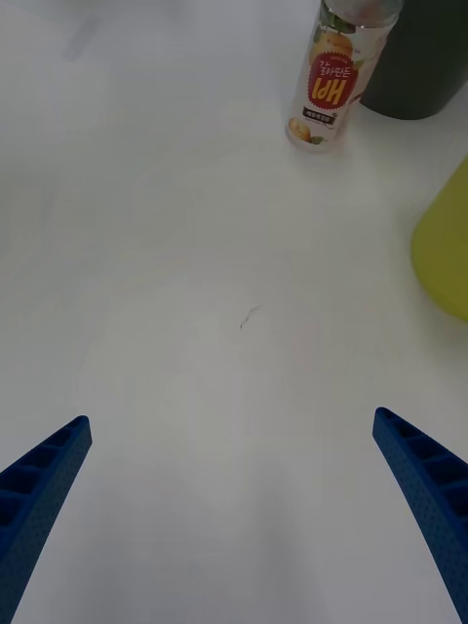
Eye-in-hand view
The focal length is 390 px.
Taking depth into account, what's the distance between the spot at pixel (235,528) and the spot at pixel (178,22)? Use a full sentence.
The spot at pixel (178,22) lies at a distance from the spot at pixel (235,528) of about 57.4 centimetres.
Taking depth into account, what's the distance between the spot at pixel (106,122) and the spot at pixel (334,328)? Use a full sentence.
The spot at pixel (334,328) lies at a distance from the spot at pixel (106,122) of about 32.2 centimetres.
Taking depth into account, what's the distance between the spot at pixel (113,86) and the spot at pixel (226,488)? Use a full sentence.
The spot at pixel (226,488) lies at a distance from the spot at pixel (113,86) of about 43.6 centimetres.
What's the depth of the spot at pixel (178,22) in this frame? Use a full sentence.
The camera is separated from the spot at pixel (178,22) by 48.5 centimetres.
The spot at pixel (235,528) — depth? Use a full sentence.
From the viewpoint of this photo, the spot at pixel (235,528) is 28.0 centimetres away.
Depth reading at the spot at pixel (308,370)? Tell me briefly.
The spot at pixel (308,370) sits 33.3 centimetres from the camera.
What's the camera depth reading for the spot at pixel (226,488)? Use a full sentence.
The spot at pixel (226,488) is at a depth of 29.0 centimetres.
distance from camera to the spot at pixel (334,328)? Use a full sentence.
Along the camera's viewing axis, the spot at pixel (334,328) is 35.1 centimetres out.
